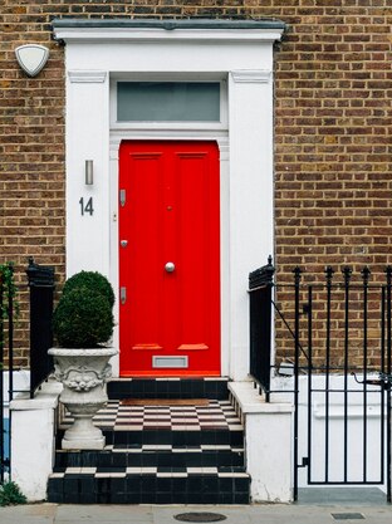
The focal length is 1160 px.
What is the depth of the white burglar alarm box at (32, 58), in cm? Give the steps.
Edges: (15, 55), (49, 55)
Actual size ≈ 31.1 cm
Size in the image = 49 − 15 = 34 px
Distance = focal length × actual size ÷ size in the image = 1160 × 31.1 ÷ 34 = 1061.1 cm
